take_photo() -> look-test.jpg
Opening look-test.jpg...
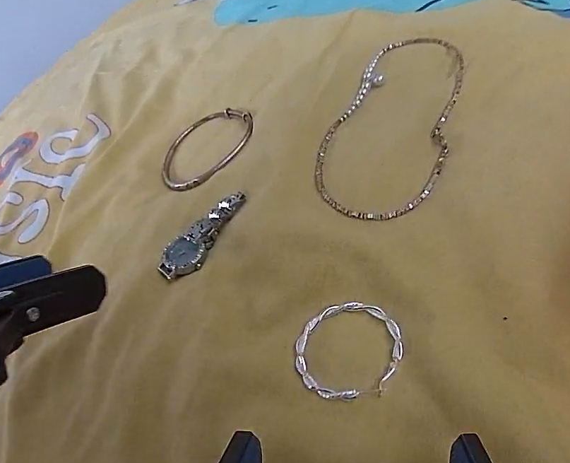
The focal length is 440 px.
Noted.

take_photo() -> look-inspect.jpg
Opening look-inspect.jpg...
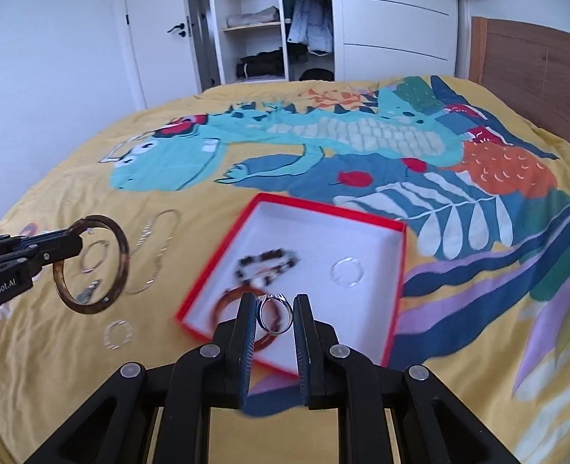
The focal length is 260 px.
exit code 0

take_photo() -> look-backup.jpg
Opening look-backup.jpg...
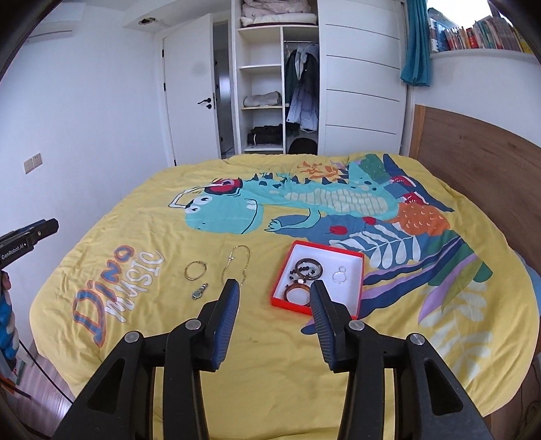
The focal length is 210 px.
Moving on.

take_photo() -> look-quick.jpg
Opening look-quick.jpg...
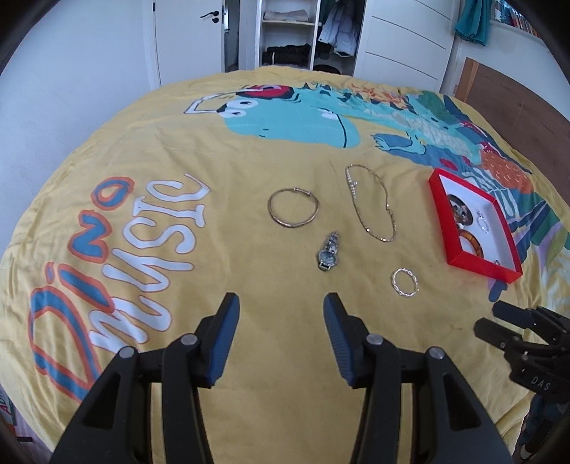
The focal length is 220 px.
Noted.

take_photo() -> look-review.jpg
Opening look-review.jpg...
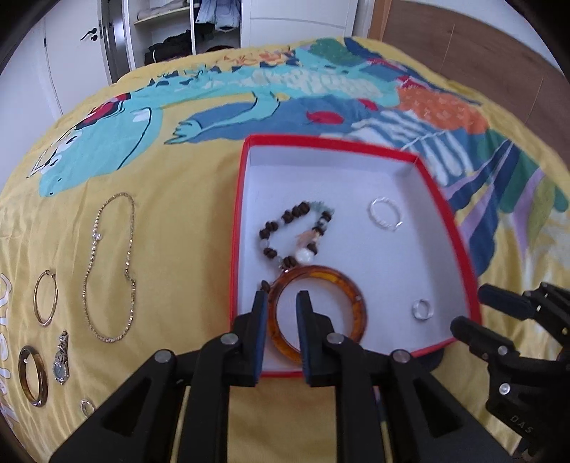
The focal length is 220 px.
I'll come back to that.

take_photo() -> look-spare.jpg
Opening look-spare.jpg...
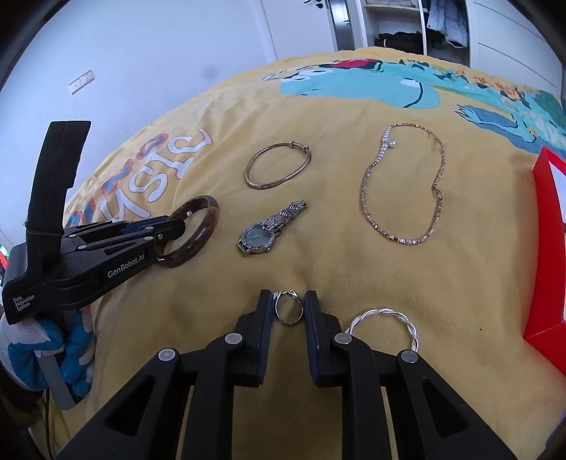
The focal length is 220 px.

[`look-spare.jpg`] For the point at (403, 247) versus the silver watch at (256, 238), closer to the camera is the point at (403, 247).
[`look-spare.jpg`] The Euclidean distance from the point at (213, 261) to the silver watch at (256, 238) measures 34 millimetres.
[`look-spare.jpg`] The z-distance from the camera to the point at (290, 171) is 189 millimetres.
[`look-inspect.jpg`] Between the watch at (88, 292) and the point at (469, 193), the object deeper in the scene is the point at (469, 193).
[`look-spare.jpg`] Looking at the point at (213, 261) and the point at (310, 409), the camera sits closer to the point at (310, 409).
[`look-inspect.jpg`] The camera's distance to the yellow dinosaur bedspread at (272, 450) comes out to 162 millimetres.
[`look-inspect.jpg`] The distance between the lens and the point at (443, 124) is 574 millimetres.
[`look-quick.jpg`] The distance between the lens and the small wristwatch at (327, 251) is 258 millimetres.
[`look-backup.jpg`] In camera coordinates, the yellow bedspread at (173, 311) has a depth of 446 millimetres.
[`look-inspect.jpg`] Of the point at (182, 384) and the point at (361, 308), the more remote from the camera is the point at (361, 308).
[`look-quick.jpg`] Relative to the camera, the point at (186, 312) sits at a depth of 193 millimetres.
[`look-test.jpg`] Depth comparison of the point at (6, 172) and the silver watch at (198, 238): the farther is the point at (6, 172).
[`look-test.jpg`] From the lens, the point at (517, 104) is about 204 millimetres away.
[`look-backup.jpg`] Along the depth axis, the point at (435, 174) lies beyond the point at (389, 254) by 444 millimetres.
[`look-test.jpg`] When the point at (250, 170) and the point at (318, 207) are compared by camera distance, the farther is the point at (250, 170).
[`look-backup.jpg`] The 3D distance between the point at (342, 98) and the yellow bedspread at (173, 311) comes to 1695 millimetres.
